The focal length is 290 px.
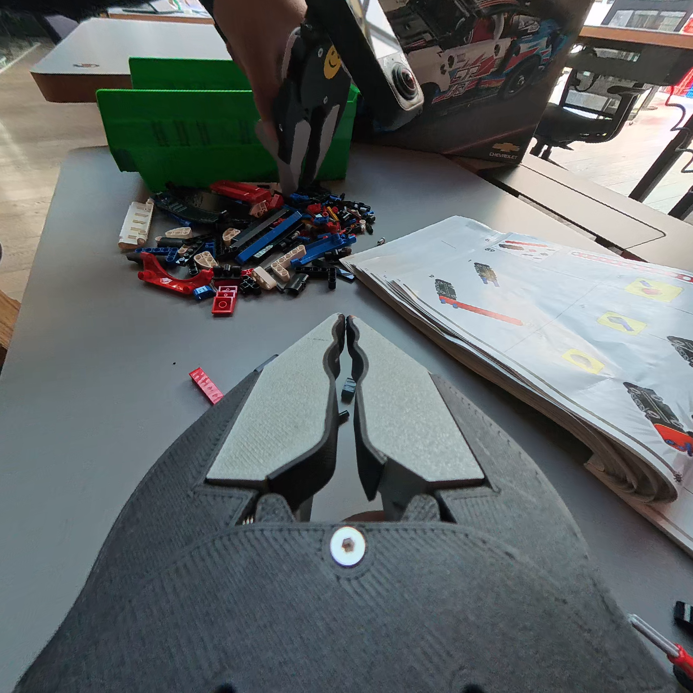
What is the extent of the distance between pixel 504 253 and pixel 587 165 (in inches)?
128.51

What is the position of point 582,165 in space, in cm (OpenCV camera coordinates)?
(203.6, -155.7, 250.6)

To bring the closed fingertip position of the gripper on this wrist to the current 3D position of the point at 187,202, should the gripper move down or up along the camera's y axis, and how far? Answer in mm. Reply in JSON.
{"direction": "up", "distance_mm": 158}

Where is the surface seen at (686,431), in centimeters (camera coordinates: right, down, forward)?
(18.3, 4.6, 15.7)

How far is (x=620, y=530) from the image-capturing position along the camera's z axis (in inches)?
6.19

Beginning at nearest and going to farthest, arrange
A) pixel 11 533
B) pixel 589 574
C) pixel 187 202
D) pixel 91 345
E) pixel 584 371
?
pixel 589 574 → pixel 11 533 → pixel 584 371 → pixel 91 345 → pixel 187 202

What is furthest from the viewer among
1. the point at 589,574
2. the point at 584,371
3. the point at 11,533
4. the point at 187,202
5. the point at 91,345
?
the point at 187,202

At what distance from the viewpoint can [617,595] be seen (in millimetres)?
140

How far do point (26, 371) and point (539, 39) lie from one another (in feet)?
2.263

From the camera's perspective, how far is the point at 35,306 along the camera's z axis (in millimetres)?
239

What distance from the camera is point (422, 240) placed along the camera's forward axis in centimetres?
33.2

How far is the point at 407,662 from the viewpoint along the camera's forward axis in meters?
0.038

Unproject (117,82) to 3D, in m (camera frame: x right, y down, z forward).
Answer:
(-0.343, -0.396, 0.436)

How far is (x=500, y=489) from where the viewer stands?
0.206 ft

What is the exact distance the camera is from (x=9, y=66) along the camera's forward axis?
347.1 centimetres

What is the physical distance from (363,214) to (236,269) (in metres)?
0.177

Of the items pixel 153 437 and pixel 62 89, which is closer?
pixel 153 437

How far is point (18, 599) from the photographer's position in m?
0.128

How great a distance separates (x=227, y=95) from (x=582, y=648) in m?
0.451

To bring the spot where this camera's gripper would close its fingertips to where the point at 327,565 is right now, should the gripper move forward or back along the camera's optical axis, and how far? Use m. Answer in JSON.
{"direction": "back", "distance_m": 0.105}

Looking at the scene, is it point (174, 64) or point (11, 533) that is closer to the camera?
point (11, 533)

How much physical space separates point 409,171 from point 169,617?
551 millimetres

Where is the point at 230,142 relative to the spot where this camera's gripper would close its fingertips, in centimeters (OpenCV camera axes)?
(-14.1, -23.4, 20.2)

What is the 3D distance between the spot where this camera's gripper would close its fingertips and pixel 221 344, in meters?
0.120

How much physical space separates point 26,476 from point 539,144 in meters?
2.634

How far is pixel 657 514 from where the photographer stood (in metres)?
0.160

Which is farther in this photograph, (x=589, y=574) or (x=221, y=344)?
(x=221, y=344)
